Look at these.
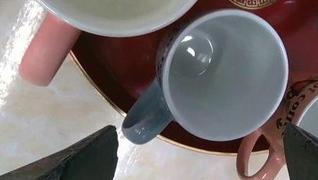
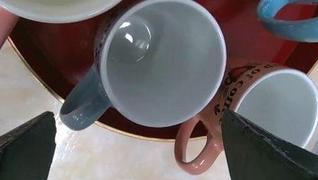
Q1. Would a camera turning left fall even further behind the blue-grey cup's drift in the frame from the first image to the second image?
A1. no

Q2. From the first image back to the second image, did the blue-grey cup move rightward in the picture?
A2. no

